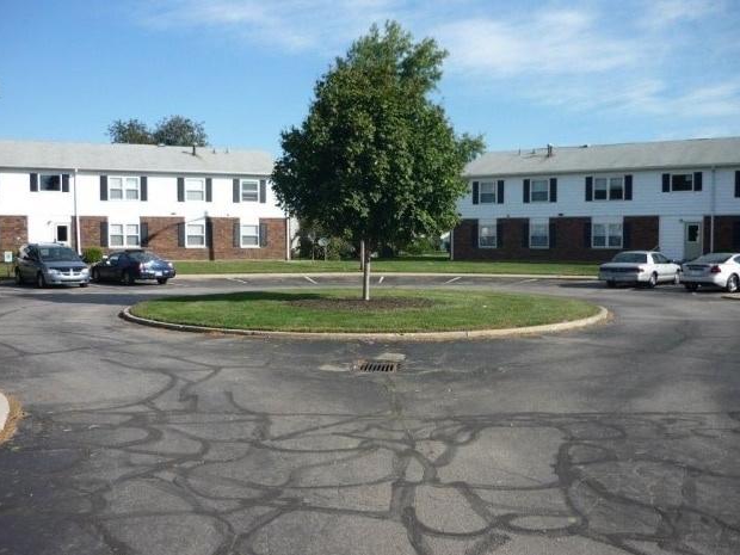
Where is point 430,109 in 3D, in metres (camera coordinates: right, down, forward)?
(1.50, -4.19, 19.34)

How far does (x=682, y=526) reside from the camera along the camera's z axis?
5109 mm

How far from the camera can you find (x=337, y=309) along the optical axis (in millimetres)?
18078

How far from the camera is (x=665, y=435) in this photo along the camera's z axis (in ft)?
24.6

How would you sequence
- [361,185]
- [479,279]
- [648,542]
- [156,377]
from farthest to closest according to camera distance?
[479,279] → [361,185] → [156,377] → [648,542]

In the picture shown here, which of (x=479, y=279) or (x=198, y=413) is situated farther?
(x=479, y=279)

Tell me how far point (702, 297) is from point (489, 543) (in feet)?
72.2

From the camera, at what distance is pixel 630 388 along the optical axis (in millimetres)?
9773

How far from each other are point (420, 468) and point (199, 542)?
83.9 inches

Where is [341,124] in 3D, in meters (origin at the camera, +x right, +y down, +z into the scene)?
(-0.66, -3.59, 18.23)

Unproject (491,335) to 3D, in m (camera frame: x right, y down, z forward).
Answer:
(2.27, 1.10, 14.55)

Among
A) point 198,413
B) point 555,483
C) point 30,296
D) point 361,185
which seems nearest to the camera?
point 555,483

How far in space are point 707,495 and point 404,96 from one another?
14512 millimetres

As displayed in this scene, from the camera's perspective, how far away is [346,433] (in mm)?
7547

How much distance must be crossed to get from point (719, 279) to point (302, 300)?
49.9 feet

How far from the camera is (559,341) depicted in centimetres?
1392

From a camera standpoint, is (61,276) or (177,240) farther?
(177,240)

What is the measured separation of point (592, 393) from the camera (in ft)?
31.1

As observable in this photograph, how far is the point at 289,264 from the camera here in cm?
4263

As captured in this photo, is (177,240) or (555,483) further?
(177,240)

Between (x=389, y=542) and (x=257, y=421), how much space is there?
3457 mm

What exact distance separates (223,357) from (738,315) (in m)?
13.0

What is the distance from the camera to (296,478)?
6133mm
